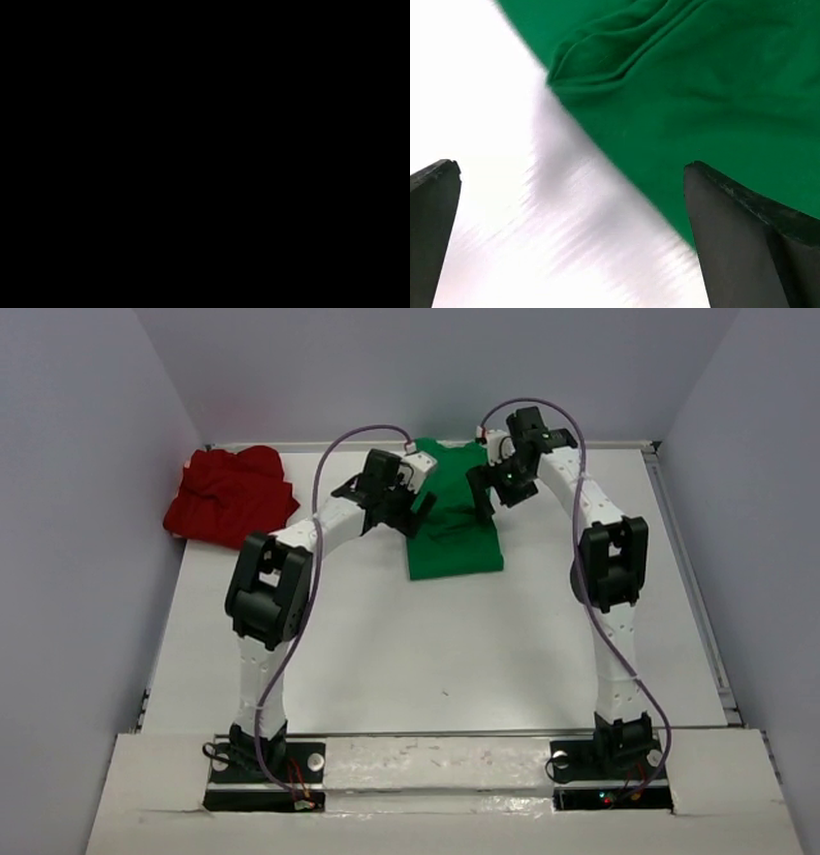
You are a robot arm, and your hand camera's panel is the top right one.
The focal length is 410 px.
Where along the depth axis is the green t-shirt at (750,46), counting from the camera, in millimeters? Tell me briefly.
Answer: The green t-shirt at (750,46) sits 194 millimeters from the camera.
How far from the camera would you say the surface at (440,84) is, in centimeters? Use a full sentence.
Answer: Seen from the camera, the surface at (440,84) lies at a depth of 21.1 centimeters.
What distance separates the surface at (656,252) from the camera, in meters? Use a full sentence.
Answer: The estimated depth of the surface at (656,252) from the camera is 0.220 meters.
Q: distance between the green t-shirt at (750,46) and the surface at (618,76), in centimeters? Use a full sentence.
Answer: The surface at (618,76) lies at a distance from the green t-shirt at (750,46) of about 6.4 centimeters.
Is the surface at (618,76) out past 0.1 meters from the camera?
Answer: yes
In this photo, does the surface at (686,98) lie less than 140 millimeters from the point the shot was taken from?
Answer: no
